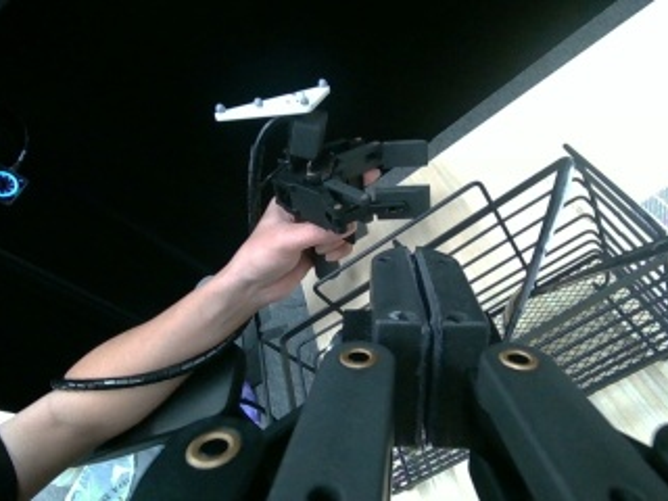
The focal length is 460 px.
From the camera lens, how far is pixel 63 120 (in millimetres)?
1020

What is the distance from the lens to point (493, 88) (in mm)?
1311

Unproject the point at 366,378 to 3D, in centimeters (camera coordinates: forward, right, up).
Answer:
(6.7, 0.5, -1.9)

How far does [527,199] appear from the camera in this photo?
1.276ft

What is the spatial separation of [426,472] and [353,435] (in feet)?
0.885

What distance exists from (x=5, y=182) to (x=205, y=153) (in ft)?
1.385

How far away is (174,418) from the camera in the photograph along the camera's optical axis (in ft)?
1.452

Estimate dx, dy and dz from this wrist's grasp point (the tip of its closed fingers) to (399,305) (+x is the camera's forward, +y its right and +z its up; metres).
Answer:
(-0.028, -0.004, -0.004)

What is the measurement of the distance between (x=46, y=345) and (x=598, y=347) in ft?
3.877

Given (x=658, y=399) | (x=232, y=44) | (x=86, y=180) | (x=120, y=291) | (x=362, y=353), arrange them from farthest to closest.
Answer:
(x=120, y=291)
(x=86, y=180)
(x=232, y=44)
(x=658, y=399)
(x=362, y=353)

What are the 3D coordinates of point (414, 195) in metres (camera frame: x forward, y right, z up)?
(0.316, 0.057, 0.039)

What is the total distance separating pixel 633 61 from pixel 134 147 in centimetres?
103.6

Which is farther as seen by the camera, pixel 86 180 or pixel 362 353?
pixel 86 180

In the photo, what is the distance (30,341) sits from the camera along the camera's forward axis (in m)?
1.070

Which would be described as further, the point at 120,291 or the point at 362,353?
the point at 120,291

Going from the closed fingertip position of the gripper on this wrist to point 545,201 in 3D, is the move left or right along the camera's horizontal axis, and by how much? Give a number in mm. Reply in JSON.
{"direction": "right", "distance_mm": 165}

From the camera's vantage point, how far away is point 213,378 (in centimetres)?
44.6

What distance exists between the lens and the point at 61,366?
111.3 centimetres

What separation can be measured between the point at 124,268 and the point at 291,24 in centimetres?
77.1

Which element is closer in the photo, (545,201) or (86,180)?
(545,201)

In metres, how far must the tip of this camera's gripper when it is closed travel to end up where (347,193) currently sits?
0.221

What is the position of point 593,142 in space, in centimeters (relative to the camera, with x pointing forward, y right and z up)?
(37.9, 22.7, 9.4)

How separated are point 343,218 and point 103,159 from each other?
3.267ft

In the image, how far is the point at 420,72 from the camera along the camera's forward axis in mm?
1172

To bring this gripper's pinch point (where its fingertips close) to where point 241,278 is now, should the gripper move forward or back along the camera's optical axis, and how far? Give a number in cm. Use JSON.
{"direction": "forward", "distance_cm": 27.9}

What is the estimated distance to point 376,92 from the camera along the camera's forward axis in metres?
1.178

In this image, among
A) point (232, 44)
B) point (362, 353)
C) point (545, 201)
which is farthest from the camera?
point (232, 44)
